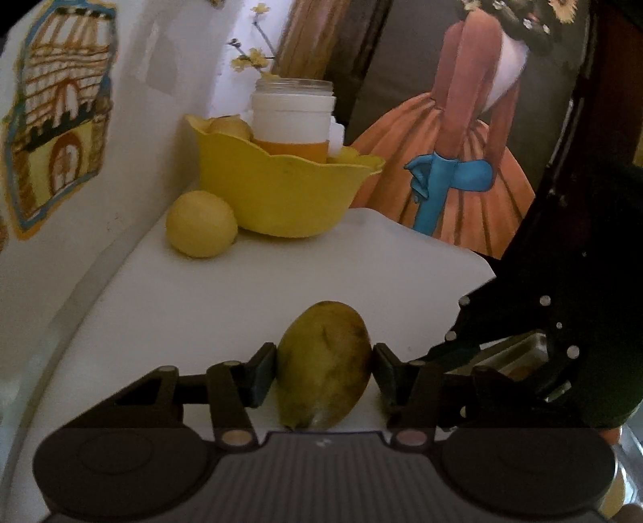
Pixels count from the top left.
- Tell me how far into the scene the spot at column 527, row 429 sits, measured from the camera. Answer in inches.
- 2.0 inches
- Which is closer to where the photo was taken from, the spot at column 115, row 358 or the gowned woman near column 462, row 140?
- the spot at column 115, row 358
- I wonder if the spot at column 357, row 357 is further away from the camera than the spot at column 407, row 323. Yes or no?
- no
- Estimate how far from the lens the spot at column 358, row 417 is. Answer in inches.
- 6.4 inches
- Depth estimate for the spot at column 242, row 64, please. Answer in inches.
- 10.2 inches
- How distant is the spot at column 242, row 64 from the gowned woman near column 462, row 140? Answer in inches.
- 22.3 inches
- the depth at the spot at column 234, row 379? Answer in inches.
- 4.2 inches
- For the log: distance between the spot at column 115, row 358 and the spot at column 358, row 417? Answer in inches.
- 5.8 inches
